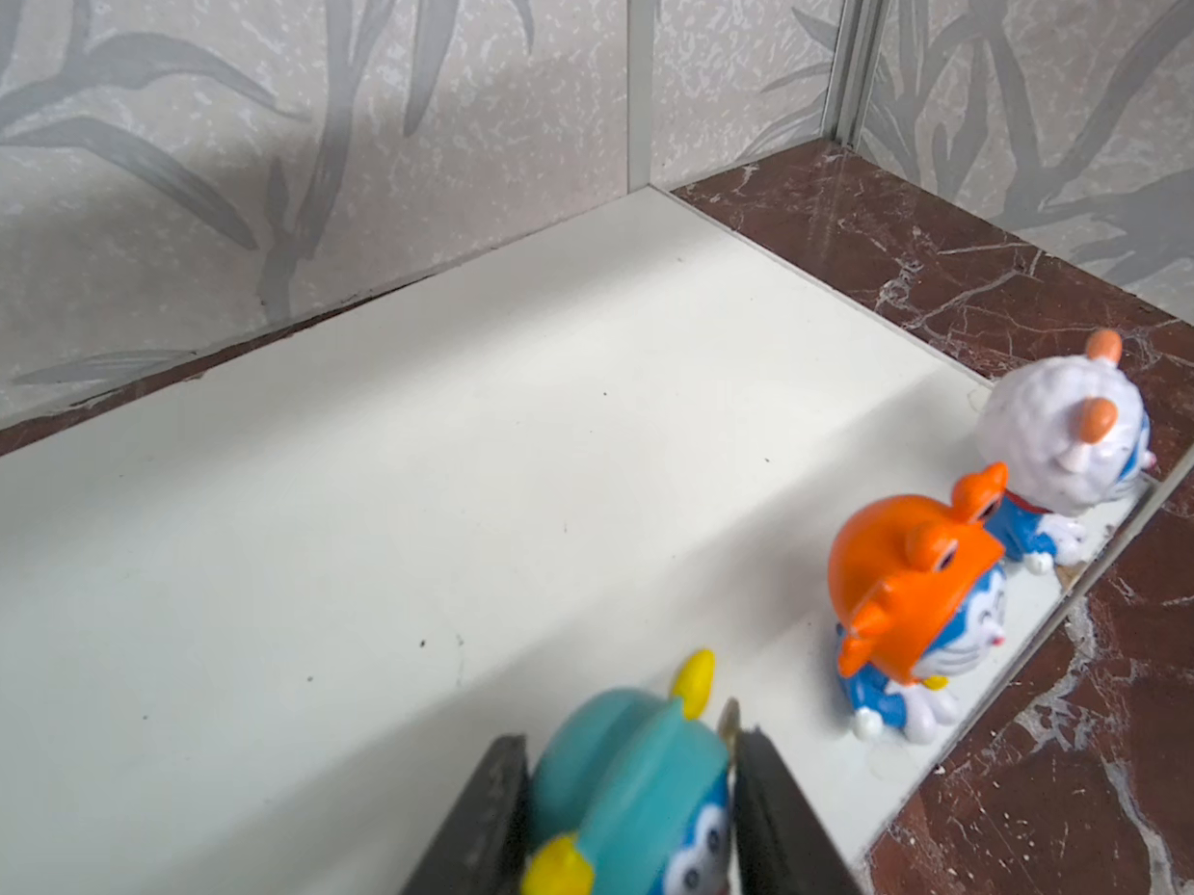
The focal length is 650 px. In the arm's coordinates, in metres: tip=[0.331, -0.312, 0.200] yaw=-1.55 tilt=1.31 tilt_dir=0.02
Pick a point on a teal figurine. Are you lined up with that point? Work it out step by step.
Teal figurine: at (625, 811)
Where the gripper would land, going straight down: (625, 776)
Gap right in the image ≈ 0.000 m
Gap up in the image ≈ -0.011 m
Image right, in the arm's axes = (cos(yaw), sin(yaw)) = (cos(-1.55), sin(-1.55)) = (0.021, -1.000)
Image up, in the arm's axes = (-sin(yaw), cos(yaw)) = (1.000, 0.021)
Move = gap right * image right + gap up * image up = 0.000 * (0.021, -1.000) + (-0.011) * (1.000, 0.021) = (-0.011, 0.000) m
Goal = tip + move = (0.331, -0.312) + (-0.011, 0.000) = (0.320, -0.312) m
Distance to move = sqrt((-0.011)^2 + 0.000^2) = 0.011 m
Lined up (within 0.02 m)? 0.011 < 0.02, so yes
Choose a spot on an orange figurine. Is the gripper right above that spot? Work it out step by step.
Orange figurine: at (905, 588)
Where the gripper would land, going straight down: (625, 776)
Gap right in the image ≈ 0.041 m
Gap up in the image ≈ 0.018 m
Image right, in the arm's axes = (cos(yaw), sin(yaw)) = (cos(-1.55), sin(-1.55)) = (0.021, -1.000)
Image up, in the arm's axes = (-sin(yaw), cos(yaw)) = (1.000, 0.021)
Move = gap right * image right + gap up * image up = 0.041 * (0.021, -1.000) + 0.018 * (1.000, 0.021) = (0.019, -0.041) m
Goal = tip + move = (0.331, -0.312) + (0.019, -0.041) = (0.350, -0.353) m
Distance to move = sqrt(0.019^2 + (-0.041)^2) = 0.045 m
Lined up (within 0.02 m)? 0.045 >= 0.02, so no
